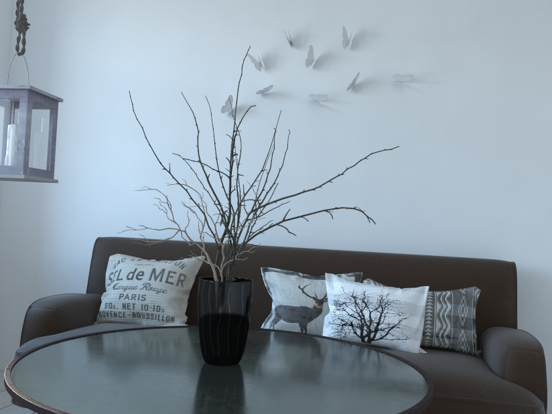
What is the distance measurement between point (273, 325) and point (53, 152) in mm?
1217

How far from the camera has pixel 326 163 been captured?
3173 millimetres

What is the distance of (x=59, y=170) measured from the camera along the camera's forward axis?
348cm

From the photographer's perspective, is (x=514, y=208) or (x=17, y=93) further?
(x=514, y=208)

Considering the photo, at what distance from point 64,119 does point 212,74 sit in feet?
3.07

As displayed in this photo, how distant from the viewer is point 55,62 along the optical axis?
3509mm

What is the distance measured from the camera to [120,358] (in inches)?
75.3

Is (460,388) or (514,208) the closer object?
(460,388)

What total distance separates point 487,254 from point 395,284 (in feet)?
1.78

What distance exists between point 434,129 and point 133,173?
168 centimetres

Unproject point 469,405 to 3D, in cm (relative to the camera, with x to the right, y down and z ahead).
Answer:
(67, 69, 208)

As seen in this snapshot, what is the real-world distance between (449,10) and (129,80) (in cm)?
180

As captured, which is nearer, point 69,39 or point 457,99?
point 457,99

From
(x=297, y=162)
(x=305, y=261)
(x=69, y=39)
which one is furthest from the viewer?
(x=69, y=39)

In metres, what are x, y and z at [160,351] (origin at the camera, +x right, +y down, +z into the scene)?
(-0.40, 0.50, 2.04)

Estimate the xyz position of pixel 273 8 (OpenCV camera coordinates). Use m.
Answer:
(-0.01, -1.09, 3.26)

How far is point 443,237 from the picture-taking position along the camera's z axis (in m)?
3.04

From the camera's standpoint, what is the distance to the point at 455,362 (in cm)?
233

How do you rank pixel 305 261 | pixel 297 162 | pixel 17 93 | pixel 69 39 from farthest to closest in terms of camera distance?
pixel 69 39, pixel 297 162, pixel 305 261, pixel 17 93

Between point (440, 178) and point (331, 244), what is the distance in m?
0.66

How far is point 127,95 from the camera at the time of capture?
3.41 m

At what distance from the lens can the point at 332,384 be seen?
1.74 metres

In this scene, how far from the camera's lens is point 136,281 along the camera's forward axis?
2.86 meters
